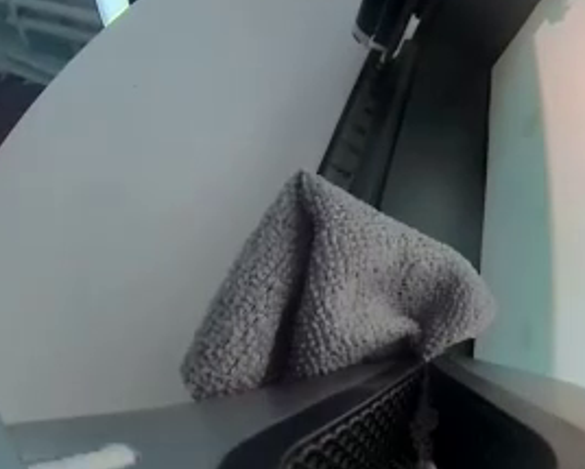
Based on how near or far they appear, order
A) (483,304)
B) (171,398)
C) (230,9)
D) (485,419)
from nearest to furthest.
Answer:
(485,419)
(483,304)
(171,398)
(230,9)

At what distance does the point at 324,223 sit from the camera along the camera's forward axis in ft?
0.361

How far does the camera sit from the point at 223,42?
1.051 feet

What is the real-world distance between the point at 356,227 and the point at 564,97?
0.110 meters

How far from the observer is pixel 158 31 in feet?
1.061

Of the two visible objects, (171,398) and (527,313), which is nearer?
(527,313)

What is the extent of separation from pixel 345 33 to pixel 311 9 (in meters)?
0.056

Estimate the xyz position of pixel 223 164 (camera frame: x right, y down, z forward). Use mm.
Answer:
(-55, -53, 271)

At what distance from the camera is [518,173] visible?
13.1 centimetres

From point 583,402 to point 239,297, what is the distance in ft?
0.338

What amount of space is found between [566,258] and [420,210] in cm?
7.8

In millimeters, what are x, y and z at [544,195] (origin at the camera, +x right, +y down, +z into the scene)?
(100, -15, 106)

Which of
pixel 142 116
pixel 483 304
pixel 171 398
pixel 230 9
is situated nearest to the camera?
pixel 483 304

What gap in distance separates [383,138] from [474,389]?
0.137 m

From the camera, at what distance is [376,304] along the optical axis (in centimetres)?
10.5

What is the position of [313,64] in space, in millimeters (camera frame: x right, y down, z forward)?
(12, -168, 313)

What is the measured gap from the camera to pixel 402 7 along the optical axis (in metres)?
0.172

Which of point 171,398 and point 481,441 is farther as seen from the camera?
point 171,398

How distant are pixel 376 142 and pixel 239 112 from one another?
0.158 meters

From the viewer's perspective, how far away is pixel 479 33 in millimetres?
178

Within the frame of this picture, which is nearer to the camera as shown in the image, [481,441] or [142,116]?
[481,441]

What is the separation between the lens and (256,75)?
30.5 cm

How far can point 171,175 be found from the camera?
0.875 ft
